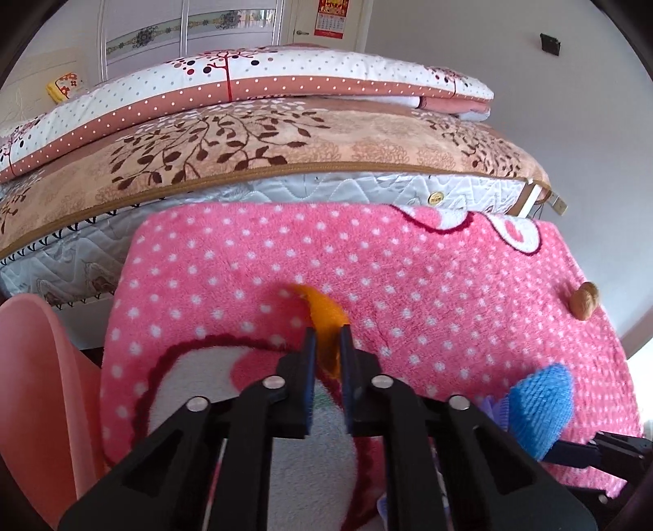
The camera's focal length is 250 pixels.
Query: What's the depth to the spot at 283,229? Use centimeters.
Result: 18.2
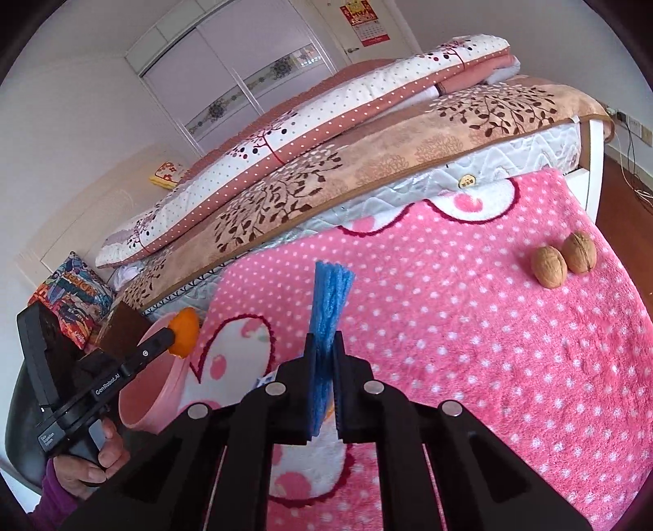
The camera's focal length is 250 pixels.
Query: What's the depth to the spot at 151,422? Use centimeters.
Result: 23.3
